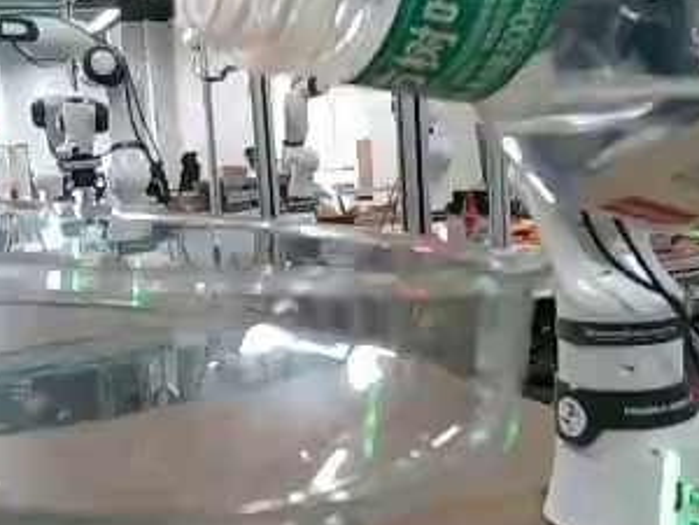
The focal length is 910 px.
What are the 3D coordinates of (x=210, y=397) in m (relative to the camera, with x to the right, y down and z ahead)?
(-0.016, 0.015, 0.100)

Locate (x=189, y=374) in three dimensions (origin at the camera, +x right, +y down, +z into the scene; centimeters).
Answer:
(-1.8, 1.2, 9.8)

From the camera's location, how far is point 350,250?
18.2cm

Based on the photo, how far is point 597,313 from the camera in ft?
2.756

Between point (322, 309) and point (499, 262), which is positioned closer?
point (322, 309)

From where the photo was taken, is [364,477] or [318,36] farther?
[318,36]

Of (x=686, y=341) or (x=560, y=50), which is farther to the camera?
(x=686, y=341)

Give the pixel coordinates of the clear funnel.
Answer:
(57, 428)

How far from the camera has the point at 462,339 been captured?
0.120 metres

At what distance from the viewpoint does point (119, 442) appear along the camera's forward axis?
0.096 m

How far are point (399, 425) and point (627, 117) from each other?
158 mm

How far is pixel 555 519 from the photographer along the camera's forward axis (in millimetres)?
880

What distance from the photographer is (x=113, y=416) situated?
0.312 feet

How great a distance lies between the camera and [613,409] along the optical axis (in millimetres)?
844

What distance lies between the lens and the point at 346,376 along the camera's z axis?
10.9cm

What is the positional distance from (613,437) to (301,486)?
2.589ft

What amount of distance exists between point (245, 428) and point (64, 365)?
22 millimetres
